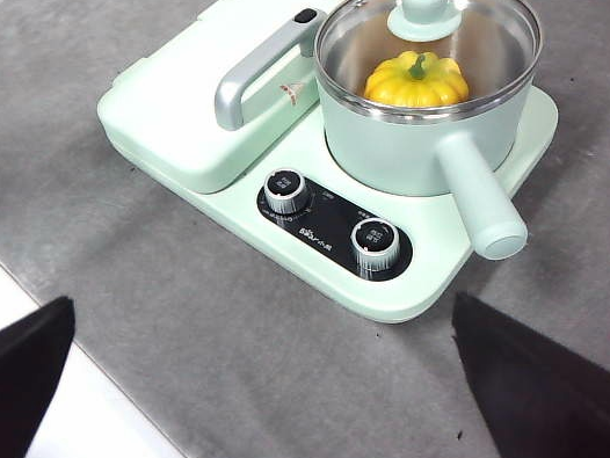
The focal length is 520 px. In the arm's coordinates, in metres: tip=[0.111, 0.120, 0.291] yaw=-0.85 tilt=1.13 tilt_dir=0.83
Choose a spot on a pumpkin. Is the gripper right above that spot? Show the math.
Pumpkin: pixel (415, 79)
Spot straight below the gripper: below the image
Error right in the image ≈ 0.085 m
Error up in the image ≈ 0.278 m
Image right, in the arm's axes = (cos(yaw), sin(yaw)) = (cos(-0.85), sin(-0.85)) = (0.660, -0.751)
Image up, in the arm's axes = (-sin(yaw), cos(yaw)) = (0.751, 0.660)
Move = error right · image right + error up · image up = 0.085 · (0.660, -0.751) + 0.278 · (0.751, 0.660) = (0.265, 0.120) m
Target = tip + move = (0.111, 0.120) + (0.265, 0.120) = (0.376, 0.240) m
Length of the move = √(0.265² + 0.120²) = 0.291 m
Lined up (within 0.02 m)? 0.291 ≥ 0.02, so no
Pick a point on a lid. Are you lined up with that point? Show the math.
Lid: pixel (428, 27)
Spot straight below the gripper: below the image
Error right in the image ≈ 0.089 m
Error up in the image ≈ 0.256 m
Image right, in the arm's axes = (cos(yaw), sin(yaw)) = (cos(-0.85), sin(-0.85)) = (0.660, -0.751)
Image up, in the arm's axes = (-sin(yaw), cos(yaw)) = (0.751, 0.660)
Move = error right · image right + error up · image up = 0.089 · (0.660, -0.751) + 0.256 · (0.751, 0.660) = (0.251, 0.102) m
Target = tip + move = (0.111, 0.120) + (0.251, 0.102) = (0.362, 0.222) m
Length of the move = √(0.251² + 0.102²) = 0.271 m
Lined up (within 0.02 m)? 0.271 ≥ 0.02, so no
